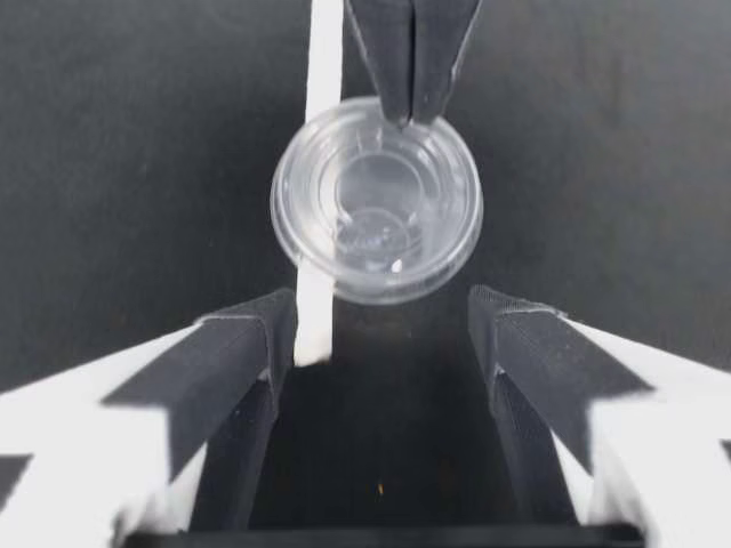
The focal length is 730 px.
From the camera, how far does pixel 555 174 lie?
7.57 inches

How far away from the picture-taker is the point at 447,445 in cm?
17.0

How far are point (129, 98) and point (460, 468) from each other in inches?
5.00

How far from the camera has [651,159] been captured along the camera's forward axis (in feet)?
0.640

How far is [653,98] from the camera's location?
20.1 cm

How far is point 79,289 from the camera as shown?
17.6cm

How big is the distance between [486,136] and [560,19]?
44mm

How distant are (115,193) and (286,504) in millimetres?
88

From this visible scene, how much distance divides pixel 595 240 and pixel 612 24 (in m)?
0.067

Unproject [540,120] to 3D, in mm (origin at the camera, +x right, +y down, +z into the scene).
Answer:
(41, -41, 197)

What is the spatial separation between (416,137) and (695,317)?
0.084 m

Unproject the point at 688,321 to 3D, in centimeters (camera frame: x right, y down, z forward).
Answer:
(7.5, 1.3, 18.2)

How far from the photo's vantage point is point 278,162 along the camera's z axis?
0.189m

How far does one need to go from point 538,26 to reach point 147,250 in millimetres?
123

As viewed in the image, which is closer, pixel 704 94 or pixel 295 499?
pixel 295 499

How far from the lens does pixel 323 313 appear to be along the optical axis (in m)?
0.178

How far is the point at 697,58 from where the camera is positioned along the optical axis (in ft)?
0.674

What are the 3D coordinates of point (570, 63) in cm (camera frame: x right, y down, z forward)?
(5.1, -5.8, 20.3)

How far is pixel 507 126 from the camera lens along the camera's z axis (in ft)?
0.642
